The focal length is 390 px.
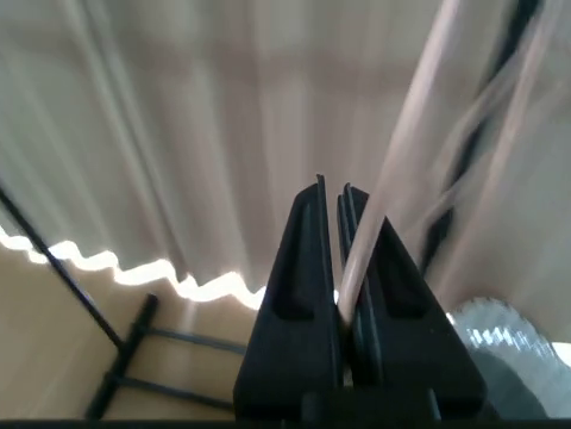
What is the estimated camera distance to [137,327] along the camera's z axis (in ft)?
3.827

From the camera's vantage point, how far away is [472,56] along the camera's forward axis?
2.087 ft

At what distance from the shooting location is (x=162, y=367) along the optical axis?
109.3 cm

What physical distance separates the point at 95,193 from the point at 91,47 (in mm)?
413

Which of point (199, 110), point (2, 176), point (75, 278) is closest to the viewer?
point (199, 110)

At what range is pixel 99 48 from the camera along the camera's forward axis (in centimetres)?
70.0

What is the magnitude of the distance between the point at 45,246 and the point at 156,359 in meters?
0.471

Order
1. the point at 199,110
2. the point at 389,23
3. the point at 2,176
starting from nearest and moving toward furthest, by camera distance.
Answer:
the point at 389,23 < the point at 199,110 < the point at 2,176

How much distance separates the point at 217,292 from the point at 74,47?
30.22 inches

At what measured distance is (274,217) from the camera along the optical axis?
103.1 centimetres

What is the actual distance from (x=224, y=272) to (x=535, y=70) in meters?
0.982

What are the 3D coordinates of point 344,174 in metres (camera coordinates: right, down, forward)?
(0.133, -0.088, 0.863)

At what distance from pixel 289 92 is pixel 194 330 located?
0.760 metres

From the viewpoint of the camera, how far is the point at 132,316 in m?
1.188

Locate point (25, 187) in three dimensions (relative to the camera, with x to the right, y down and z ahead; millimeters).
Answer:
(-670, -69, 1030)

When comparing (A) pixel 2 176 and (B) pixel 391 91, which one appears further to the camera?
(A) pixel 2 176

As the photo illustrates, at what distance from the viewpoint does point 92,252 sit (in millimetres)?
1280

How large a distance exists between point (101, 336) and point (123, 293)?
140mm

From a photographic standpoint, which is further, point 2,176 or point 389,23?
point 2,176

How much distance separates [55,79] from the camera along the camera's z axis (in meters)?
0.761

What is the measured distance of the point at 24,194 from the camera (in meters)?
1.046

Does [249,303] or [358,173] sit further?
[249,303]

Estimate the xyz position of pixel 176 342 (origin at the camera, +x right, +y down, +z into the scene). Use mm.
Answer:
(-312, 370, 1134)
